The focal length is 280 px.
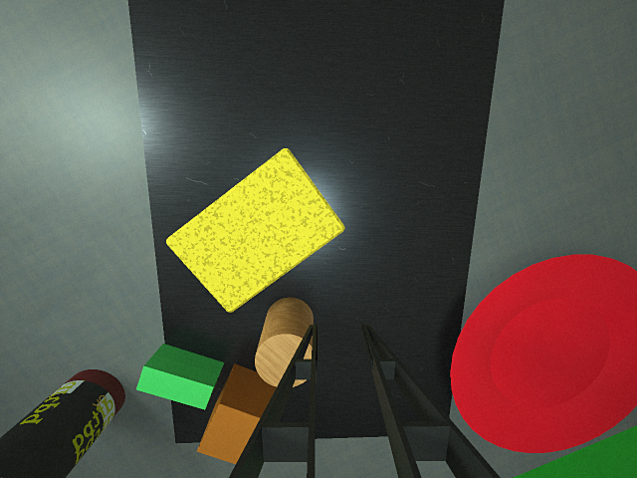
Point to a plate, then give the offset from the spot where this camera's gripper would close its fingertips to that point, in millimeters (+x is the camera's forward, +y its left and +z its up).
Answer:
[550, 356], offset (143, -223, -73)

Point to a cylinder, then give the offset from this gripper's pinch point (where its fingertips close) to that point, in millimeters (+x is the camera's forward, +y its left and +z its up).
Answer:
[283,339], offset (60, 35, -27)

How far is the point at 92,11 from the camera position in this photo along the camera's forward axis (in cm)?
20.4

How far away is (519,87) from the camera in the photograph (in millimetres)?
230

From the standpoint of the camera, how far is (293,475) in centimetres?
30.0

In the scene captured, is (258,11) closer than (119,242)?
Yes

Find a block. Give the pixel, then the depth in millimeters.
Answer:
[236, 414], 223 millimeters

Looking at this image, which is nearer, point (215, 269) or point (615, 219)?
point (215, 269)

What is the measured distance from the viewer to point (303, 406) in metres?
0.282

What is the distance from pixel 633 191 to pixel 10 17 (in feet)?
1.726

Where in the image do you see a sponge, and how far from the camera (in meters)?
[257,231], 0.208 meters

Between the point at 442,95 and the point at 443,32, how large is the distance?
45 millimetres

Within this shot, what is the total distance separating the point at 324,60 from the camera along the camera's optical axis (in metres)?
0.218

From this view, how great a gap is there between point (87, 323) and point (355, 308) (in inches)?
9.67

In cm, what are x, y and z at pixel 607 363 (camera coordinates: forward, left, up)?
(28.5, -29.5, -12.7)

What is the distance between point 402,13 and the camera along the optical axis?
0.214m

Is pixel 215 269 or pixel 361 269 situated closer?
pixel 215 269

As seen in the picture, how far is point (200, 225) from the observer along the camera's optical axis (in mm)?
205

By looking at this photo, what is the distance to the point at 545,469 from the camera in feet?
4.327

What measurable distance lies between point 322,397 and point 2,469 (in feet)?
0.752

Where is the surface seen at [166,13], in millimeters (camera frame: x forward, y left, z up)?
(207, 112, 167)
